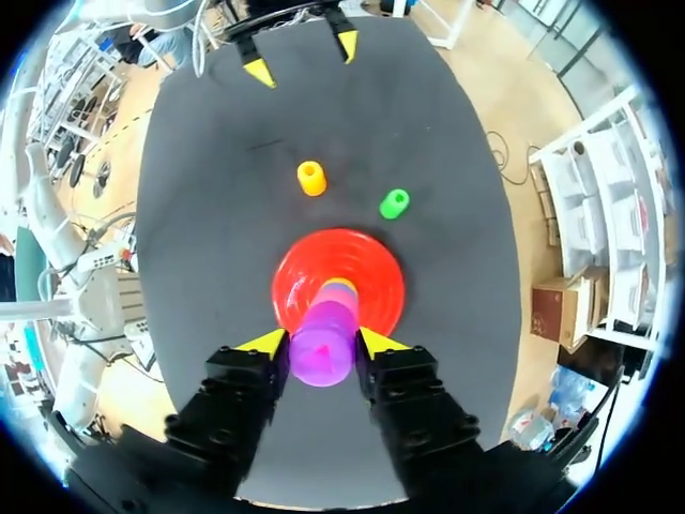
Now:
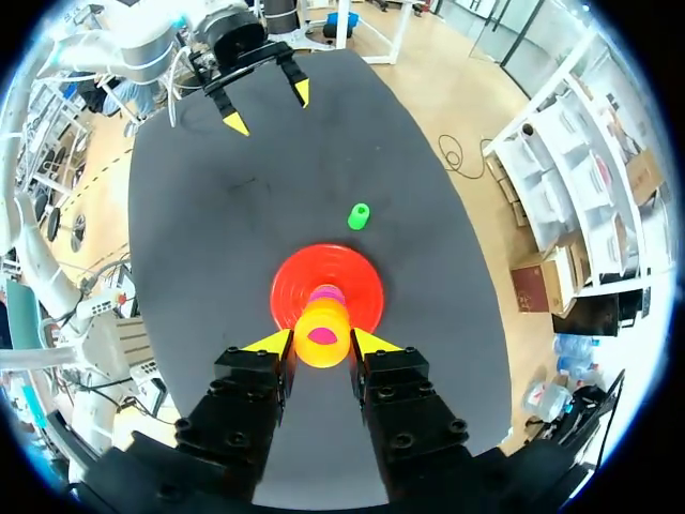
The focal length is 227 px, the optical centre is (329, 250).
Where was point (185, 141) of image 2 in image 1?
[211, 95]
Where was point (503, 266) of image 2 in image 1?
[528, 282]
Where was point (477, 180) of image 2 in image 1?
[519, 186]
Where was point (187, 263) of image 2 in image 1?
[193, 226]
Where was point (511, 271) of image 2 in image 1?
[532, 289]
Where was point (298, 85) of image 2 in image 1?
[343, 35]
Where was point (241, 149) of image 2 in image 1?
[269, 106]
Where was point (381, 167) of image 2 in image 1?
[427, 152]
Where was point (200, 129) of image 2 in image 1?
[229, 82]
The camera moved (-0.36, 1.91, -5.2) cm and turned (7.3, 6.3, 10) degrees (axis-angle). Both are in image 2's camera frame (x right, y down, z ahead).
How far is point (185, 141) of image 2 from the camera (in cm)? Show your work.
Match in image 1: (211, 95)
Lens distortion: too large to triangulate
Depth ≈ 39.4 cm
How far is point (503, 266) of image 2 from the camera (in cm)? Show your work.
Match in image 1: (528, 282)
Lens distortion: too large to triangulate
Depth ≈ 112.2 cm
